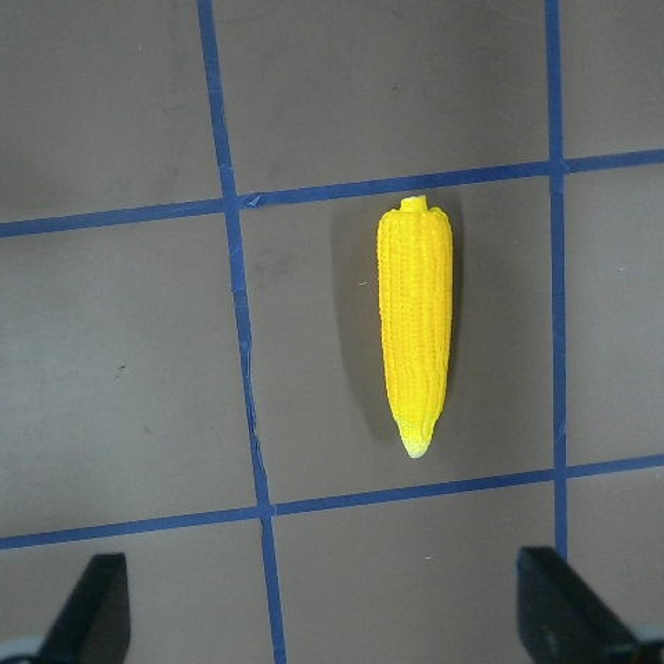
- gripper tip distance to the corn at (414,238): 30 centimeters.
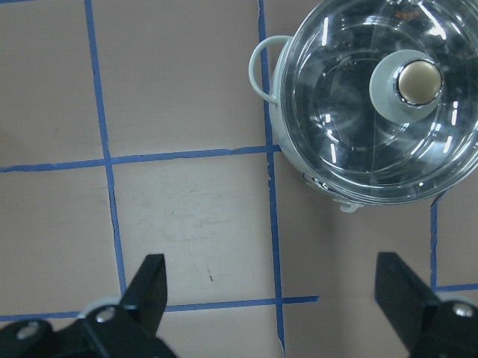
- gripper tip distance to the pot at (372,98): 24 centimeters.
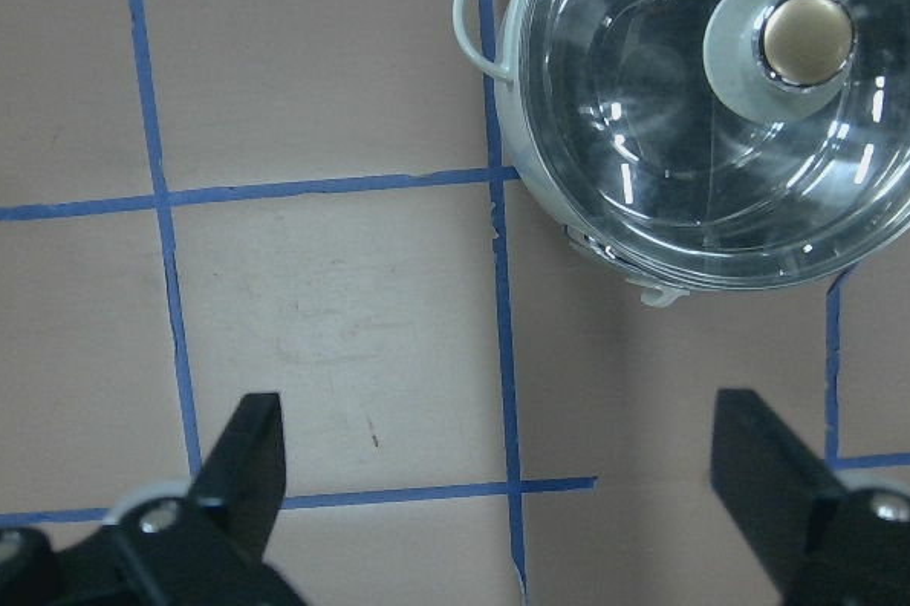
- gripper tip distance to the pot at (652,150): 30 centimeters.
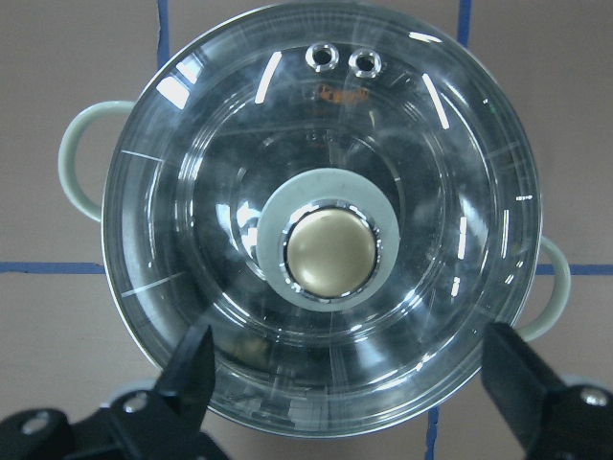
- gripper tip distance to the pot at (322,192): 7 centimeters.
